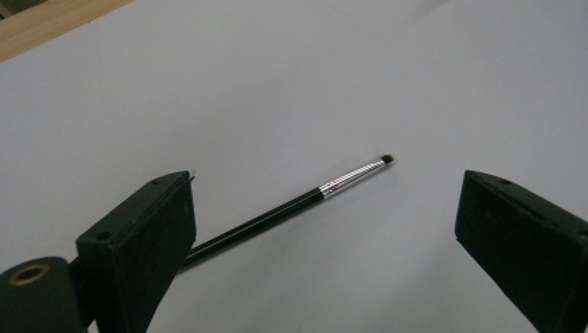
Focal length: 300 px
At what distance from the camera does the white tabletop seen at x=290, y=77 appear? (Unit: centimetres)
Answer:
21.3 cm
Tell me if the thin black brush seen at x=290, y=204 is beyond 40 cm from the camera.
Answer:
No
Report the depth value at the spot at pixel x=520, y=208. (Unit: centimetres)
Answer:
7.3 cm
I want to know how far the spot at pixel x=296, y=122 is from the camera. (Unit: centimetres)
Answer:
19.5 cm
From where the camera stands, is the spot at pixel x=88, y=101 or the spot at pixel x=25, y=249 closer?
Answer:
The spot at pixel x=25, y=249
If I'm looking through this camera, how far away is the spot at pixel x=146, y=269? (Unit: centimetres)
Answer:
6.7 cm
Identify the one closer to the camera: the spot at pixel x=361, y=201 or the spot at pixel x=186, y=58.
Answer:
The spot at pixel x=361, y=201
